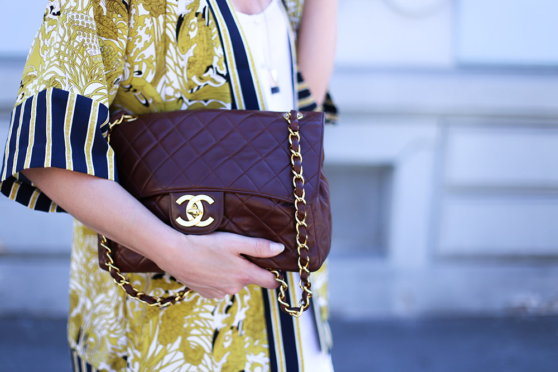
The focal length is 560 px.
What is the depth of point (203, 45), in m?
0.779
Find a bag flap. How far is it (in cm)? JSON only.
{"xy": [217, 153], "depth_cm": 74.4}
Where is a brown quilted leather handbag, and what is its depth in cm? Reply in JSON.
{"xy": [226, 187], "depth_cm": 72.7}
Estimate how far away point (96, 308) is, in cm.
86.5
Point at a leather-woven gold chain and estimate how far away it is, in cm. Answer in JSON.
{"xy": [299, 223], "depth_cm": 72.2}
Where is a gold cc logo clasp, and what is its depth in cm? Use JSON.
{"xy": [195, 211], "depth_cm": 71.9}
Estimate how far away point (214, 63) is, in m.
0.786
